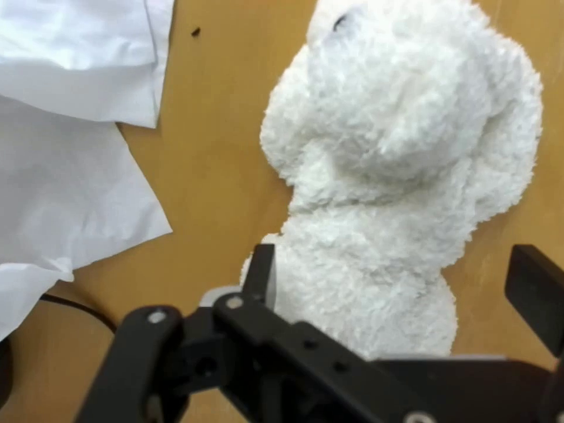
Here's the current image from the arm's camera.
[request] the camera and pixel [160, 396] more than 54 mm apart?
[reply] yes
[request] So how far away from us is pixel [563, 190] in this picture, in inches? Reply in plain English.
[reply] From the viewpoint of this photo, pixel [563, 190] is 8.2 in away.
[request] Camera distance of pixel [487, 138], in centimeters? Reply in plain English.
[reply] Seen from the camera, pixel [487, 138] lies at a depth of 17.0 cm.
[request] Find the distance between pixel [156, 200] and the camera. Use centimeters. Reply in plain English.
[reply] Along the camera's viewing axis, pixel [156, 200] is 22.3 cm out.
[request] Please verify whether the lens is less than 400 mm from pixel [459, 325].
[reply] yes
